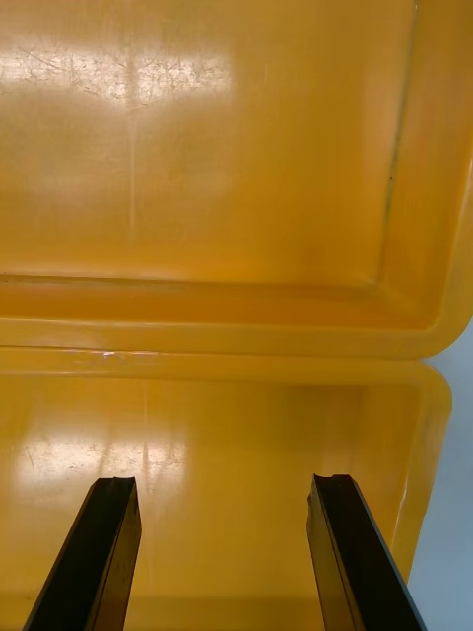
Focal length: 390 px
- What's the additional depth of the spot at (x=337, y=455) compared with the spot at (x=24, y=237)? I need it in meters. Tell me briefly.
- Close to 0.045 m.
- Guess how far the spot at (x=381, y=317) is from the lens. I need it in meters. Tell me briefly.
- Estimated at 0.197 m.
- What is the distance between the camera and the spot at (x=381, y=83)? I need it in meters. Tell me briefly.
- 0.212 m or so.
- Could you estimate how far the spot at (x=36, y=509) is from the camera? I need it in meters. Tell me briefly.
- Depth: 0.288 m.
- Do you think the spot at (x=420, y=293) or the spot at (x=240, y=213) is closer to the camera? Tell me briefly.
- The spot at (x=420, y=293) is closer to the camera.
